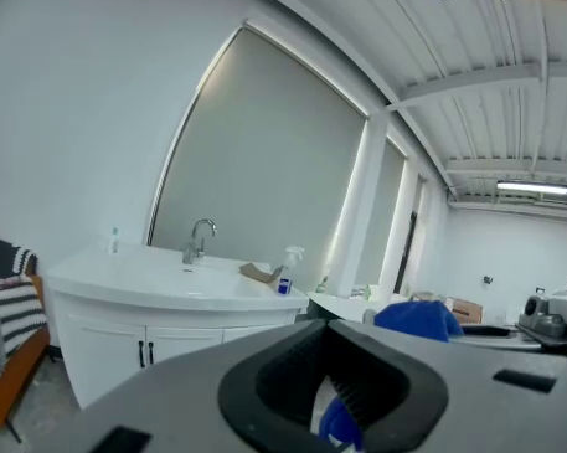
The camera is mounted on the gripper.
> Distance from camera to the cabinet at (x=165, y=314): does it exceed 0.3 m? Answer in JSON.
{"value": true}
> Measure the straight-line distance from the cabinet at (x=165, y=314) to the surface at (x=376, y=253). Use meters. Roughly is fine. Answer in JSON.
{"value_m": 2.3}
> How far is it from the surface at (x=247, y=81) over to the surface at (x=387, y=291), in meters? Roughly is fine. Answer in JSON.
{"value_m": 2.8}
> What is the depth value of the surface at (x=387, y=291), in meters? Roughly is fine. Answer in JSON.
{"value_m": 2.2}
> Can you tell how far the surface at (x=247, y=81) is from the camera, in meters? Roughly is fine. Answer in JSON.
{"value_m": 1.2}
